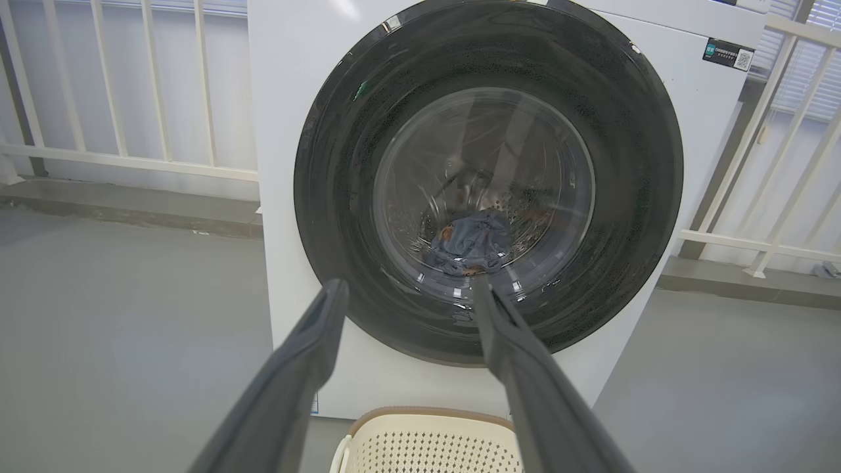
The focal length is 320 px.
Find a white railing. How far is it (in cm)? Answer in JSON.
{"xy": [80, 155], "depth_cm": 104.6}
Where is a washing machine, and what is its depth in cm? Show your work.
Pixel: (495, 129)
Opposite edges: (263, 209), (694, 209)
Size in the image = 694 - 263 = 431 px
Actual size: about 56.4 cm
Depth = focal length * actual size / size in the image = 320 * 56.4 / 431 = 41.9 cm
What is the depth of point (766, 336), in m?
0.937
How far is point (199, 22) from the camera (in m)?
0.904
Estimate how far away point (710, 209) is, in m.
0.967
